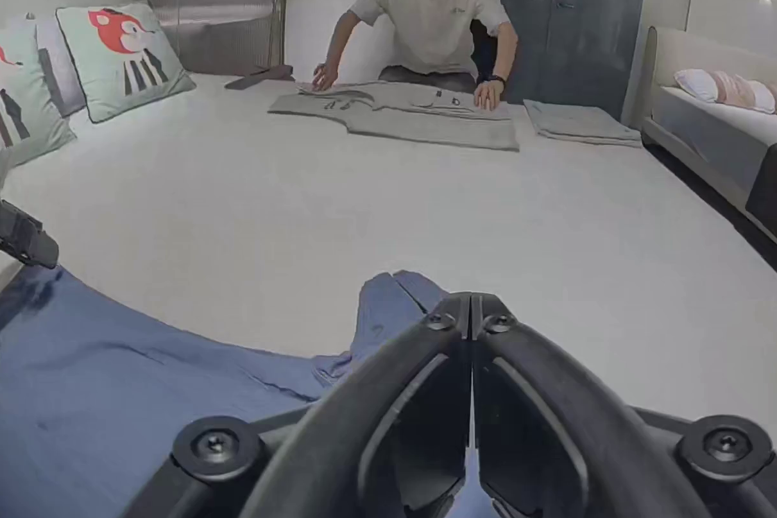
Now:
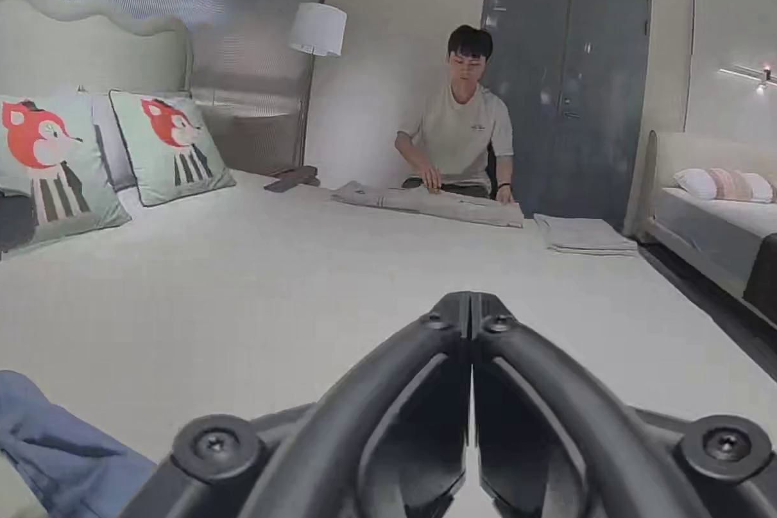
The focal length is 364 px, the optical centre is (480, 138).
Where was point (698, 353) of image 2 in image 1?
[721, 267]
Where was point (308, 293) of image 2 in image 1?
[243, 192]
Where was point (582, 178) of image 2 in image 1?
[577, 74]
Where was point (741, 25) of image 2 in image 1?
out of view
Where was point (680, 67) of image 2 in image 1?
out of view
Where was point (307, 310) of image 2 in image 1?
[237, 212]
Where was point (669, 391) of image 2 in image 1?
[691, 319]
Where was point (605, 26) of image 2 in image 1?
out of view
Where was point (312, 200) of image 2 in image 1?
[276, 95]
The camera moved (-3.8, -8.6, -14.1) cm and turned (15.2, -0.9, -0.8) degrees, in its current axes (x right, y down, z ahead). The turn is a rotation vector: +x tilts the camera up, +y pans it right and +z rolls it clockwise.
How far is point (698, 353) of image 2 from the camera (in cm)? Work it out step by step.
Same point in image 1: (721, 267)
Lens distortion: too large to triangulate
Depth ≈ 50.7 cm
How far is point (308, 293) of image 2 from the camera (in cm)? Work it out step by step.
Same point in image 1: (243, 192)
Lens distortion: too large to triangulate
Depth ≈ 58.7 cm
